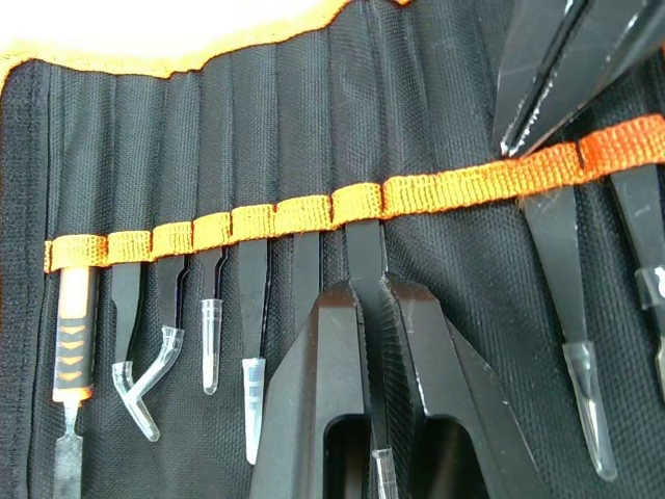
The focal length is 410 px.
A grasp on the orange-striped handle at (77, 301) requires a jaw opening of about 0.011 metres.
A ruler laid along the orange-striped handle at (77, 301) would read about 0.039 metres.
